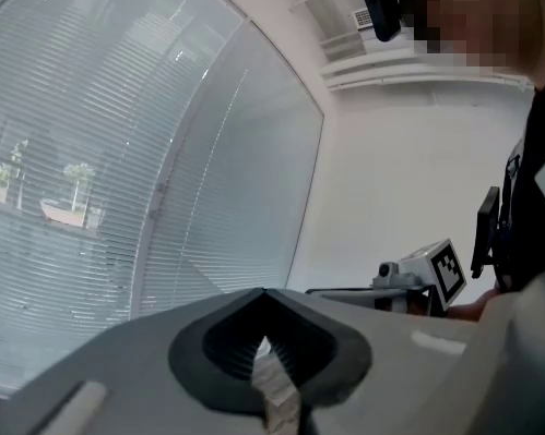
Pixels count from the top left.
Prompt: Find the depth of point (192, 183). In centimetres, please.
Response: approx. 64.2 centimetres

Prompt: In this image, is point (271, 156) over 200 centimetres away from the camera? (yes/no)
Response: no

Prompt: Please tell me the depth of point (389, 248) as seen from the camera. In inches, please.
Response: approx. 46.1 inches

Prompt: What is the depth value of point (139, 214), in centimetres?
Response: approx. 49.5 centimetres

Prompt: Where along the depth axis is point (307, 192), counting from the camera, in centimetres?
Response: approx. 137.3 centimetres

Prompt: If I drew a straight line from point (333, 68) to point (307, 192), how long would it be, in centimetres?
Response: approx. 134.6 centimetres

